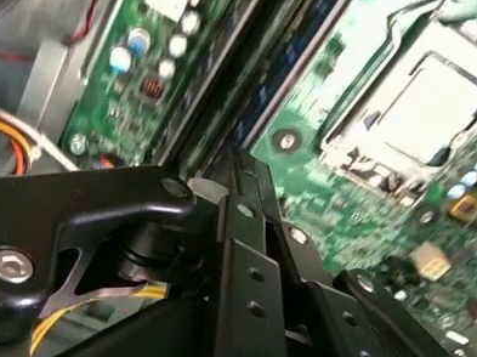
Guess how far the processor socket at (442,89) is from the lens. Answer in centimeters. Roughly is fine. roughly 18 cm
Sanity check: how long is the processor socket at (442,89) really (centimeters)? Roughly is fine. roughly 7 cm
